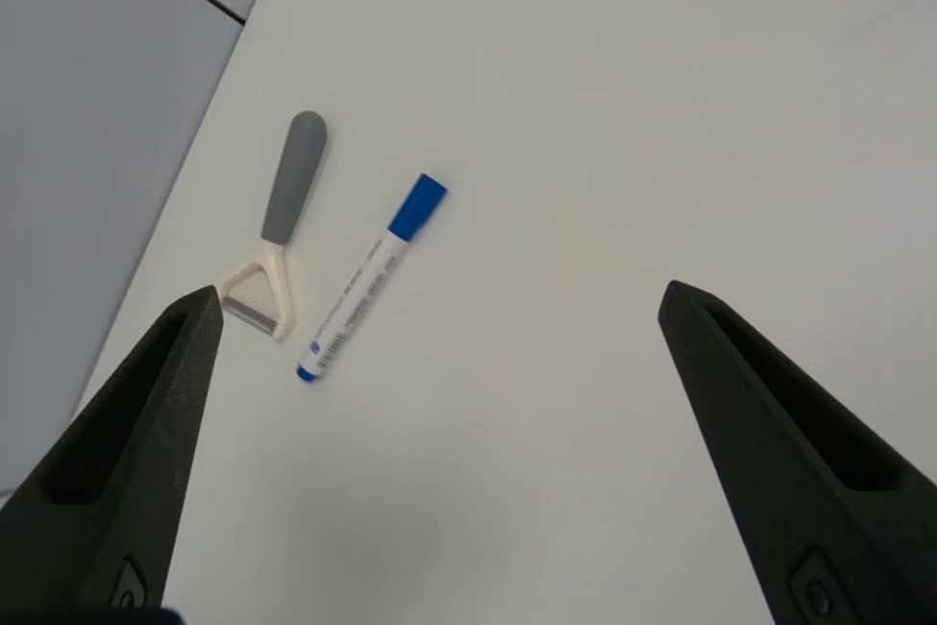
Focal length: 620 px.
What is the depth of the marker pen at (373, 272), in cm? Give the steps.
True span ≈ 14.7 cm
Edge pixels: (303, 380), (435, 180)
Span in pixels = sqrt((435 - 303)^2 + (380 - 180)^2) = 240 px
Distance = focal length * true span / span in pixels = 620 * 14.7 / 240 = 38.0 cm
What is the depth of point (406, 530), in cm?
37.0
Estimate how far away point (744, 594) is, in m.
0.289
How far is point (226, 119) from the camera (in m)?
0.445
